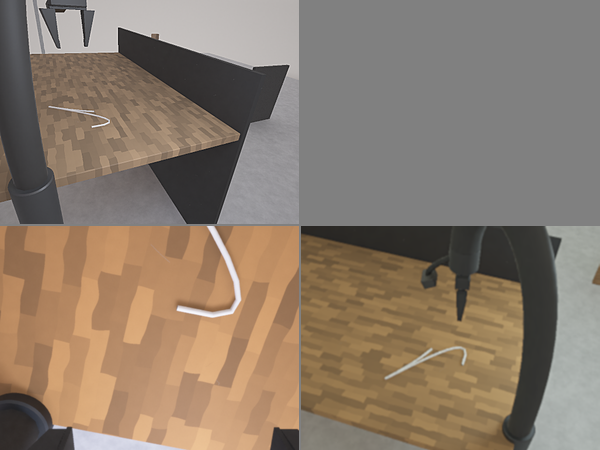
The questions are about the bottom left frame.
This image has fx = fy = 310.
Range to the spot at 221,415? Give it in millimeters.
419 mm.
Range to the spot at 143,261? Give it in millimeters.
342 mm.
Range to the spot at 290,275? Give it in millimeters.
349 mm.
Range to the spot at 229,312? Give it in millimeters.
357 mm.
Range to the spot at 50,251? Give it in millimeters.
337 mm.
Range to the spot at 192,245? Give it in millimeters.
336 mm.
